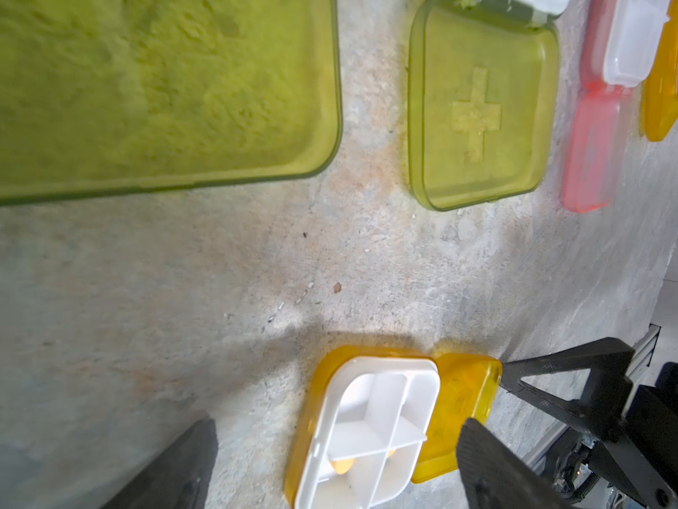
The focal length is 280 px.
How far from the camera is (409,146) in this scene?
4.16 inches

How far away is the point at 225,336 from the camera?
85 millimetres

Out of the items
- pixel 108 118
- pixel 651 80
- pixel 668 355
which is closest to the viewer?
pixel 108 118

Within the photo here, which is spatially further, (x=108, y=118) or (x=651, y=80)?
(x=651, y=80)

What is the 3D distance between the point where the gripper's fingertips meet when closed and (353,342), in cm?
3.0

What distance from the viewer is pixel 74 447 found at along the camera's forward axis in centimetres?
6.8

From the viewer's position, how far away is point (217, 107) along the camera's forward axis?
7.3 cm

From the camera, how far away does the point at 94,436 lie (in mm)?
70

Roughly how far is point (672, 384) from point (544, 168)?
15.5cm

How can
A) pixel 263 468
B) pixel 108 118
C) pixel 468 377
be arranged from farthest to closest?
pixel 468 377
pixel 263 468
pixel 108 118

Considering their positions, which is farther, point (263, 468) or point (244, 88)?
point (263, 468)

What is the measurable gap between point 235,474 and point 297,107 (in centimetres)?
11.3

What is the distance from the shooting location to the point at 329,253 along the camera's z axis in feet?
0.327

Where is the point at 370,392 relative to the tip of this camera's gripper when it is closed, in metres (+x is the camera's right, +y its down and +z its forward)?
(0.014, 0.002, 0.029)

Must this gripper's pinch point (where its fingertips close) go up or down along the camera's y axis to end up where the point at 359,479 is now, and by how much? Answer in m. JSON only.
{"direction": "down", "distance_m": 0.039}

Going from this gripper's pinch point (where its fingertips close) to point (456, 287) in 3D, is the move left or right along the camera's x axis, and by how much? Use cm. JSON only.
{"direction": "right", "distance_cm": 6.1}

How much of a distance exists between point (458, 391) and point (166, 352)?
5.71 inches

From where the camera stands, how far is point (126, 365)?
0.072 meters

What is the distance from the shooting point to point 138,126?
0.213 feet

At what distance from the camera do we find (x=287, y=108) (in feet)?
0.268

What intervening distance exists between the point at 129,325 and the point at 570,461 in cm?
44.7

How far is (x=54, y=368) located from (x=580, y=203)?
279 millimetres

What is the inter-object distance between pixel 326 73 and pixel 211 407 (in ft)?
0.329

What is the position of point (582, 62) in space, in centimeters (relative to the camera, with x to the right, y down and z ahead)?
(14.0, -10.3, 17.0)

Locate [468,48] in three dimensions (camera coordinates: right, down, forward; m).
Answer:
(0.051, -0.075, 0.115)

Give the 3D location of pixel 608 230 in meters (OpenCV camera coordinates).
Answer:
(0.241, -0.020, 0.257)

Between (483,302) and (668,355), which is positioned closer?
(483,302)
